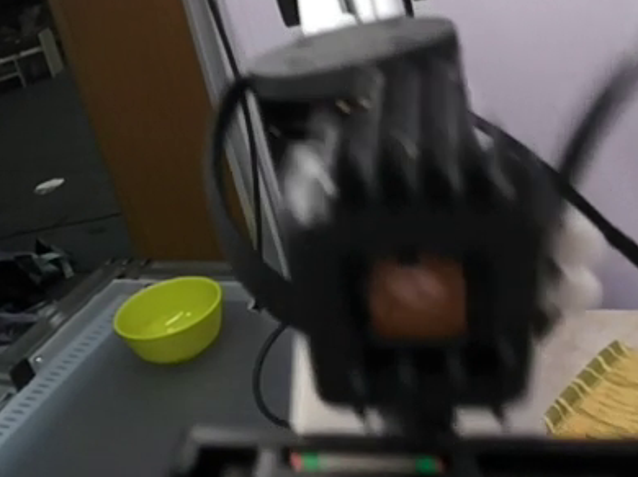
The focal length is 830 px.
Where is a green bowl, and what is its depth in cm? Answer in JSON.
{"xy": [172, 317], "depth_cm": 88.6}
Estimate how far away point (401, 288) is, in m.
0.111
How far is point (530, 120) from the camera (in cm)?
77.2
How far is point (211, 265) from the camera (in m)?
1.031
